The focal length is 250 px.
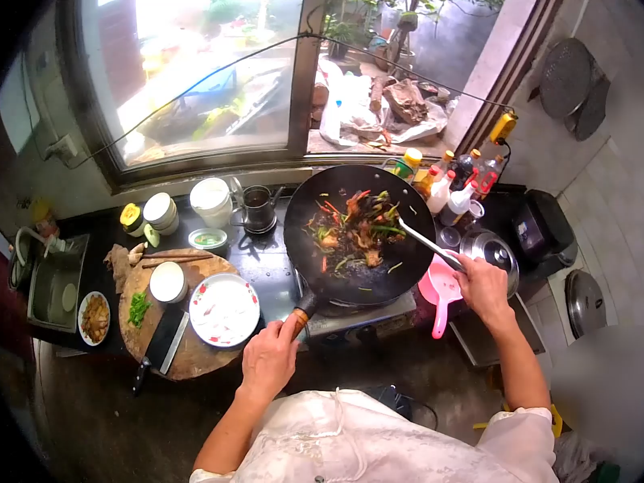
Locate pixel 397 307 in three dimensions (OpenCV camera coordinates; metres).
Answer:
(0.184, 0.165, 0.575)

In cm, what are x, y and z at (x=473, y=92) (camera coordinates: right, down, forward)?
(57.4, -58.9, 70.0)

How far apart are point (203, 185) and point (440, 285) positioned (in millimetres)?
796

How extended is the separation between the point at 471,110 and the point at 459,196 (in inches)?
15.58

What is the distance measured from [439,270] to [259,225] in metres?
0.615

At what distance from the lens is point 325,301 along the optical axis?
548mm

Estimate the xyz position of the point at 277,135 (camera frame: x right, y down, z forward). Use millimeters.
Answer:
(-151, -340, 742)

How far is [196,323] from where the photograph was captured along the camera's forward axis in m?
0.516

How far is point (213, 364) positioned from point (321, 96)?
0.952 meters

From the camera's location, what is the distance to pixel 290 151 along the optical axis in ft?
2.469

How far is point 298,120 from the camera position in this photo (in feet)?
2.200

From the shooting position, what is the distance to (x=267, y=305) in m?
0.664

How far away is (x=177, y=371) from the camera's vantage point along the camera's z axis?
1.518 ft

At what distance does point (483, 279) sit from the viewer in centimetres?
32.9

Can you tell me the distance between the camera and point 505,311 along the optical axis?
0.299 m

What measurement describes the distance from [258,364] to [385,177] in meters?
0.533

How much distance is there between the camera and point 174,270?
1.739 ft
